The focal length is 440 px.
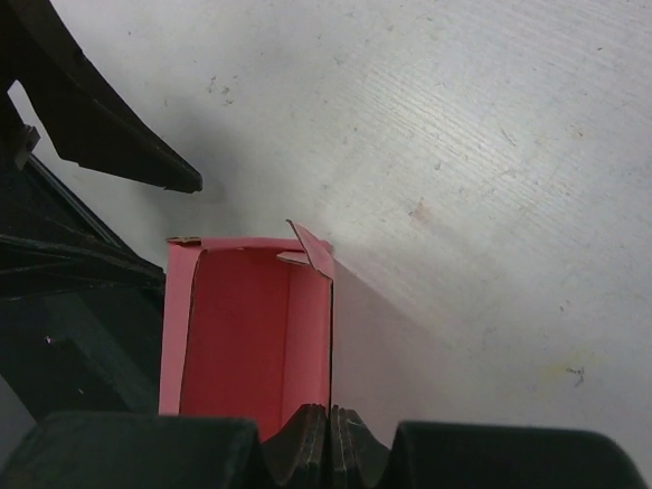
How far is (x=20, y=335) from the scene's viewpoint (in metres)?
0.32

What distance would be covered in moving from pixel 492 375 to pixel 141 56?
0.28 meters

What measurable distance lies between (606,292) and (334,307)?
12.5cm

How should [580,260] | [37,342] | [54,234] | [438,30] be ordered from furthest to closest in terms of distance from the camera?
1. [37,342]
2. [438,30]
3. [580,260]
4. [54,234]

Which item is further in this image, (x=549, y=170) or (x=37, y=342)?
(x=37, y=342)

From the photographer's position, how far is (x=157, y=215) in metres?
0.28

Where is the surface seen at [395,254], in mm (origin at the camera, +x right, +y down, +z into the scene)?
(35, 5, 220)

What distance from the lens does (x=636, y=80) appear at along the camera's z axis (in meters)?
0.18

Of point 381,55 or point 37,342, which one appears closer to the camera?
point 381,55

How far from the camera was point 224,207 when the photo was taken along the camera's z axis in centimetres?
25.8

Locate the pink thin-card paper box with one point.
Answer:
(239, 328)

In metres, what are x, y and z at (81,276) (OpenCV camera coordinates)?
(-0.112, 0.015, 0.200)

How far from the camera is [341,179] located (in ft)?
0.76

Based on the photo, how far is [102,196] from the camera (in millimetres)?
295

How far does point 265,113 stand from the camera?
249mm

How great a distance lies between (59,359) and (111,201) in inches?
4.63

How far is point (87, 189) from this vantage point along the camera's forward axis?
0.985 feet

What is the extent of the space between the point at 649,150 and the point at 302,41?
176 mm
